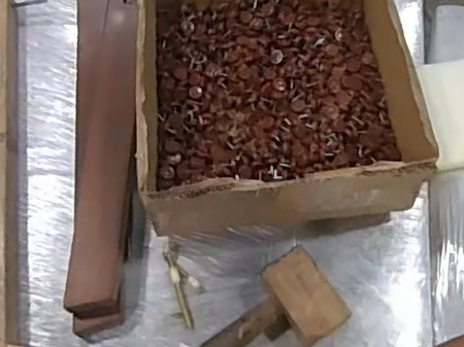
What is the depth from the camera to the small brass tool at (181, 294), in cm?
62.8
